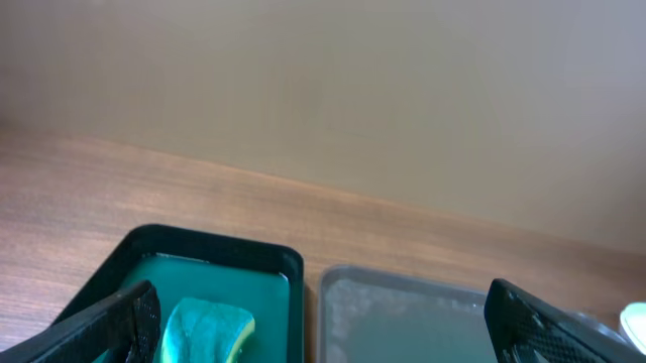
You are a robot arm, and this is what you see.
Counting only the direction the gripper points, the green sponge is ahead of the jaw tips by 119mm.
To face the green sponge head-on, the hand should translate 94mm left and 155mm down.
